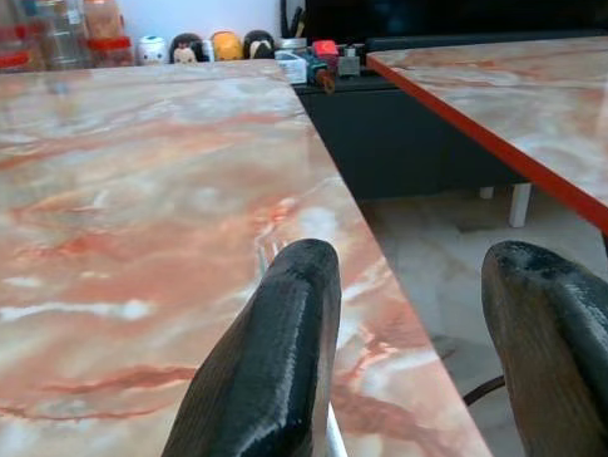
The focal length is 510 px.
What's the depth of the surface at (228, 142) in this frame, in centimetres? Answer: About 48.1 centimetres from the camera.
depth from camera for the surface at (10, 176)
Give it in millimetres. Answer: I'd estimate 430 millimetres.
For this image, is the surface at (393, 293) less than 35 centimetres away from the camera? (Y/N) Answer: Y
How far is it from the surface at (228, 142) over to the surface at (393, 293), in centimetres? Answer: I'd say 27.8 centimetres.
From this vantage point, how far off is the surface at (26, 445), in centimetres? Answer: Roughly 18.8 centimetres.
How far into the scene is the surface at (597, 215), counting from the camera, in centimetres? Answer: The camera is 33.2 centimetres from the surface at (597, 215).
